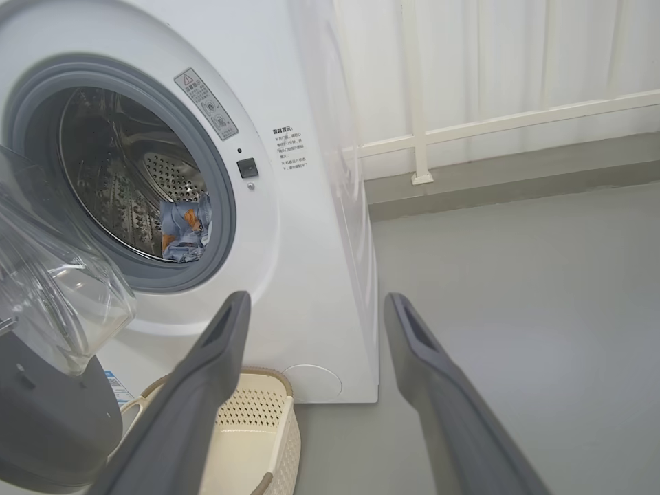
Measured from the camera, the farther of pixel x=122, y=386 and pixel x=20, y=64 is pixel x=122, y=386.
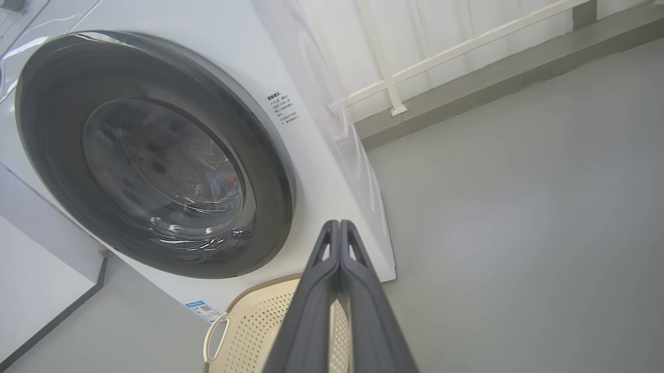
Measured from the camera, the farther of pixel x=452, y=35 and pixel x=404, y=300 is pixel x=452, y=35.
